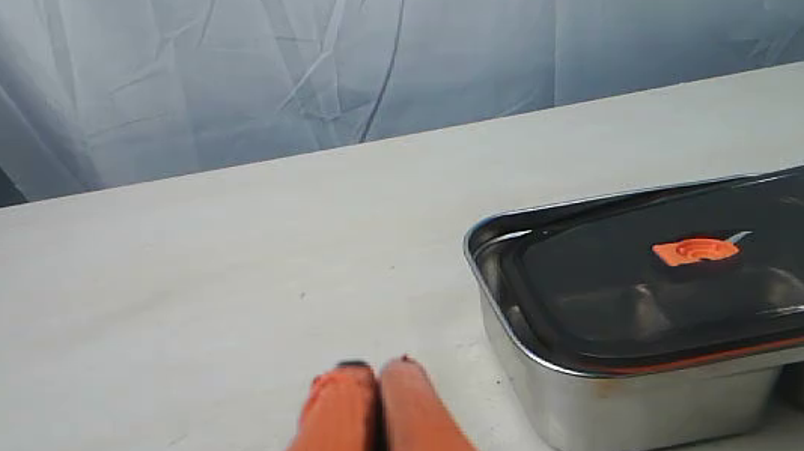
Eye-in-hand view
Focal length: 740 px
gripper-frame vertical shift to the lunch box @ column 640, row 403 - 11.3 cm down
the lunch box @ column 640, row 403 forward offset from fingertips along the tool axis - 17.0 cm
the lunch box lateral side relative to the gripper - Right
